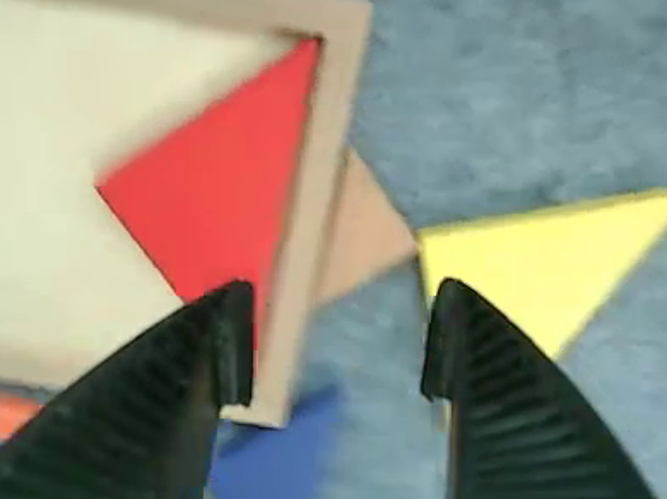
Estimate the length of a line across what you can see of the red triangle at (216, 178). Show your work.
True size ≈ 4.3 cm
Opposite edges: (127, 159), (291, 195)
Apparent size = √((291 - 127)² + (195 - 159)²) = 168 px
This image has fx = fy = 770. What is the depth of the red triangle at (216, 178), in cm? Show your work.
Distance = focal length × true size / apparent size = 770 × 4.3 / 168 = 19.7 cm
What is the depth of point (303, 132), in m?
0.19
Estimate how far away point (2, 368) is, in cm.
21.5
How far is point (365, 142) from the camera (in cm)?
20.2
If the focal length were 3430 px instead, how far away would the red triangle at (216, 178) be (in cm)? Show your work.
Distance = focal length × true size / apparent size = 3430 × 4.3 / 168 = 87.8 cm
